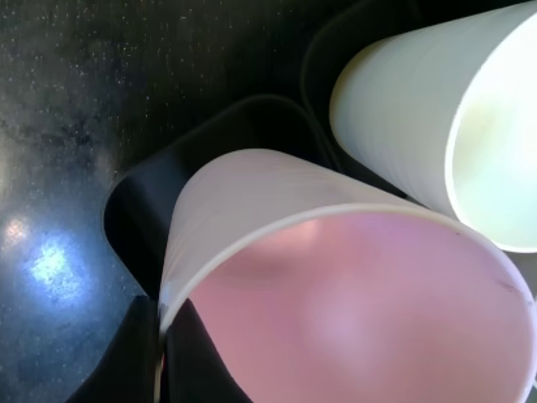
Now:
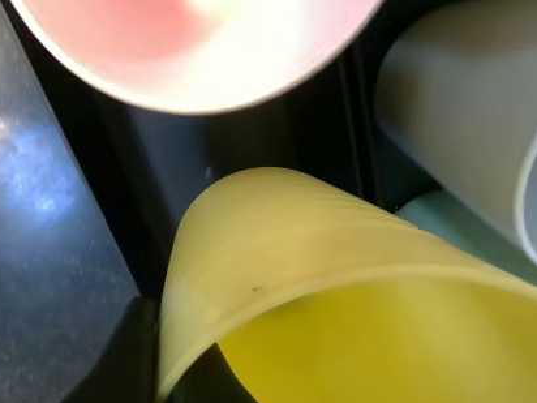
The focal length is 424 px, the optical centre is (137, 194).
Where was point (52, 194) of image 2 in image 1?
hidden
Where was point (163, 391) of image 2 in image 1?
on the gripper
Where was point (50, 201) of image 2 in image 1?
hidden
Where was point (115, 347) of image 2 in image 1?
on the gripper
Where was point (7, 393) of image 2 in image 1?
out of view
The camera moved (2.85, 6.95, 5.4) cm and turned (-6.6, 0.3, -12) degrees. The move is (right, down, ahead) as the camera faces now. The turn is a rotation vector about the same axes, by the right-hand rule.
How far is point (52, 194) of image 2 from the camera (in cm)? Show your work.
Same point in image 1: hidden, so can't triangulate
Depth by eye ~ 18.4 cm
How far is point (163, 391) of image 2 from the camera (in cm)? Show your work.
Same point in image 1: it moves with the camera, so can't triangulate
Depth by eye ~ 6.7 cm
